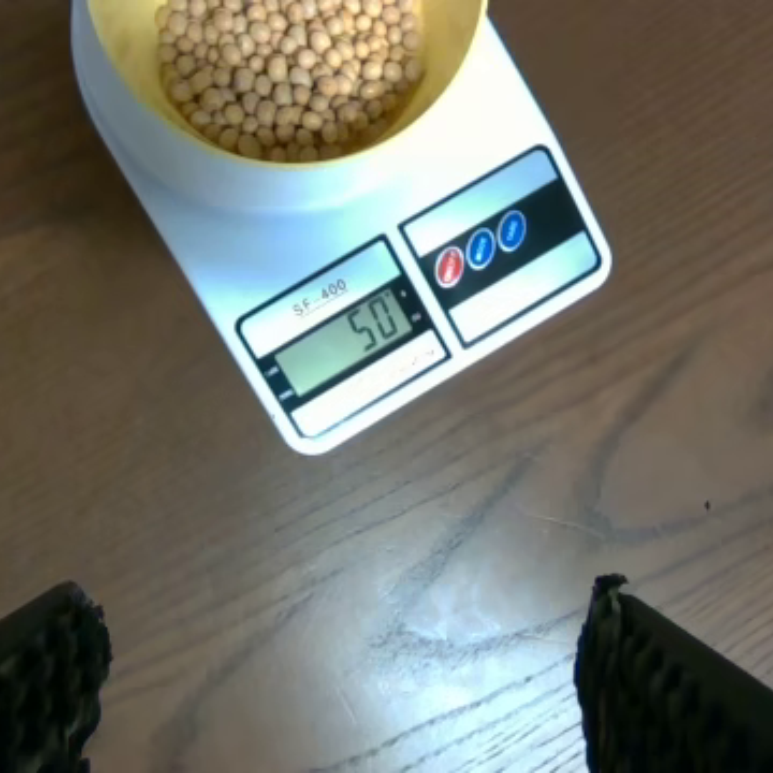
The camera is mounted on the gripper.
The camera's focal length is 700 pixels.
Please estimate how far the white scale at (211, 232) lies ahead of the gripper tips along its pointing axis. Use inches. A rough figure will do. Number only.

7

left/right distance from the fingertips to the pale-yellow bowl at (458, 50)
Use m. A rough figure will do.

0.03 to the right

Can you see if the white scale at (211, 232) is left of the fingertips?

yes

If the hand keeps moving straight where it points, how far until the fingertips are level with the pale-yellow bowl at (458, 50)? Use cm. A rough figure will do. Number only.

17

